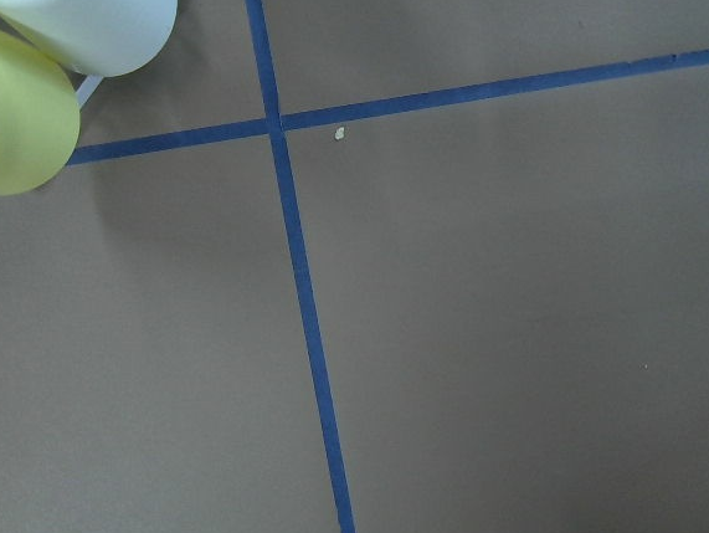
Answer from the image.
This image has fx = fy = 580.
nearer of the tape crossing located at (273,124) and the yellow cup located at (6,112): the yellow cup
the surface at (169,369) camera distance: 0.37 metres
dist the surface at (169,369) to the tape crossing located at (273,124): 0.17 metres
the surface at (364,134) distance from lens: 0.37 metres
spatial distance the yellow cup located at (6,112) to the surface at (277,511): 0.28 metres
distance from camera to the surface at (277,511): 0.38 metres
